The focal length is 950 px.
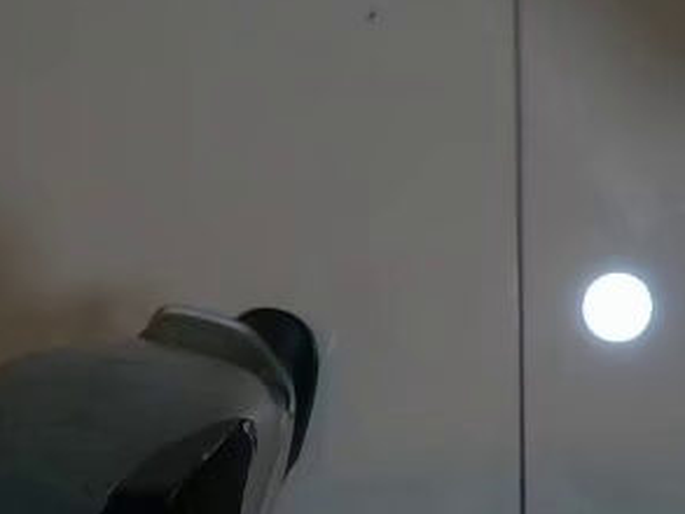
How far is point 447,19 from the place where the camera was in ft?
2.166

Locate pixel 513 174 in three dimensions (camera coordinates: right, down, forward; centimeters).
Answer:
(11.9, -5.9, 65.7)

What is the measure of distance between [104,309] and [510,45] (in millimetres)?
335

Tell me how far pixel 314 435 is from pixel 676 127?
33.8 centimetres

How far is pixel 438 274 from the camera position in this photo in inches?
25.86

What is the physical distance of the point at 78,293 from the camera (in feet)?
2.168

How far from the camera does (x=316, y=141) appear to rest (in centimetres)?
66.0

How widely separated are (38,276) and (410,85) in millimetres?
285

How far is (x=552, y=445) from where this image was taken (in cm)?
65.4

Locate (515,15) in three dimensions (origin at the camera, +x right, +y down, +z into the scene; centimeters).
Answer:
(12.1, -17.1, 66.0)

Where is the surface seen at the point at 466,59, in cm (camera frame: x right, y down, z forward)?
(8.7, -13.9, 65.9)

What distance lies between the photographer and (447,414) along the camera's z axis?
25.84 inches

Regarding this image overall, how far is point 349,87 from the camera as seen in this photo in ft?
2.167

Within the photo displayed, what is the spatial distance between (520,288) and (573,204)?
0.071 metres

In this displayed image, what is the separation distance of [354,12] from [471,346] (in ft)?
0.807

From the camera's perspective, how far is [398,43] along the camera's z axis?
0.661 metres

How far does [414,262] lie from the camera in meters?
0.657
